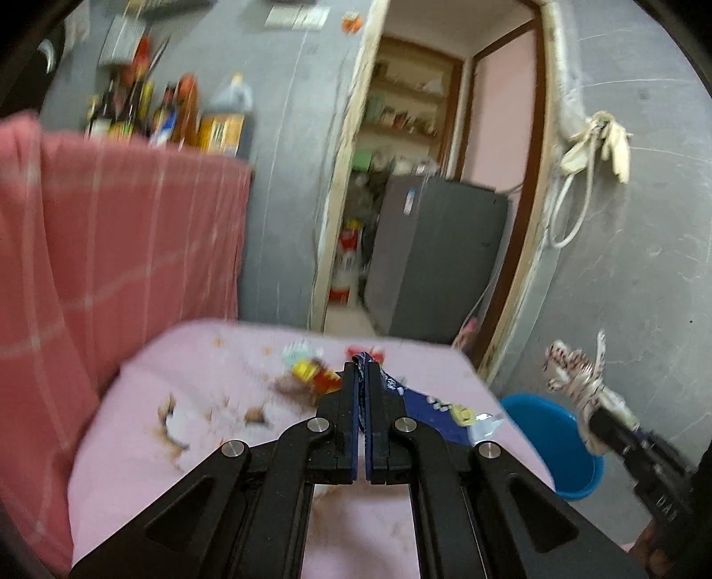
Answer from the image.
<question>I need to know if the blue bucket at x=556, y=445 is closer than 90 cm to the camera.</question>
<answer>yes</answer>
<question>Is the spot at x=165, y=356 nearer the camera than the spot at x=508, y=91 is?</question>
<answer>yes</answer>
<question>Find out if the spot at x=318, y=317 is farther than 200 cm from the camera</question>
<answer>no</answer>
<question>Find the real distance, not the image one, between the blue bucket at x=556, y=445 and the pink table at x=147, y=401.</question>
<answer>69.8 cm</answer>
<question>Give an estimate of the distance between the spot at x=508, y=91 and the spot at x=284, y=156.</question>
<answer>145.7 cm</answer>
